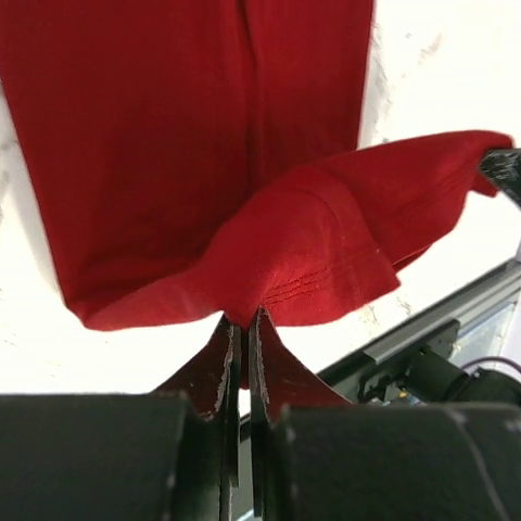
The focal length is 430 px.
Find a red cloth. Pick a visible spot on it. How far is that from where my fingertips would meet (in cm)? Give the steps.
Where the fingertips would meet: at (245, 315), depth ≈ 14.9 cm
Red cloth: at (187, 129), depth ≈ 24.5 cm
Ahead = object depth - fingertip depth = 24.5 - 14.9 = 9.6 cm
Right of the fingertips ≈ -3.5 cm
Down from the fingertips ≈ -9.5 cm
Distance = √(ahead² + right² + down²) = √(9.6² + (-3.5)² + (-9.5)²) = 14.0 cm
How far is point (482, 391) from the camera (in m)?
0.465
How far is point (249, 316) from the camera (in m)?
0.130
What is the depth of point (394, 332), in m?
0.516
